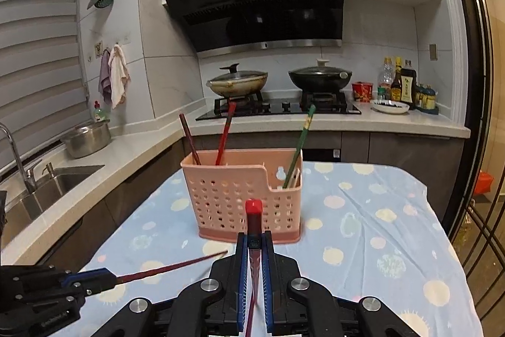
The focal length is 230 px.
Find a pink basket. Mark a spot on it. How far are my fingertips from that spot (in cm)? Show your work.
Where the fingertips would meet: pixel (257, 246), depth ≈ 12.9 cm
Pink basket: pixel (220, 190), depth ≈ 35.2 cm
Forward = object depth - fingertip depth = 35.2 - 12.9 = 22.3 cm
Right of the fingertips ≈ -5.6 cm
Down from the fingertips ≈ -2.5 cm
Distance = sqrt(forward^2 + right^2 + down^2) = sqrt(22.3^2 + (-5.6)^2 + (-2.5)^2) = 23.1 cm
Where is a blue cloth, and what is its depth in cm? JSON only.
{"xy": [374, 237], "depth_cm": 36.3}
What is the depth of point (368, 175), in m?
0.550
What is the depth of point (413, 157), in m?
0.827
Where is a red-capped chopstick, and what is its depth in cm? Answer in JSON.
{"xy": [220, 155], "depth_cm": 38.4}
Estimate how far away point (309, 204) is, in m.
0.474
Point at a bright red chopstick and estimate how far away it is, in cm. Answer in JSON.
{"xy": [186, 262], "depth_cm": 35.8}
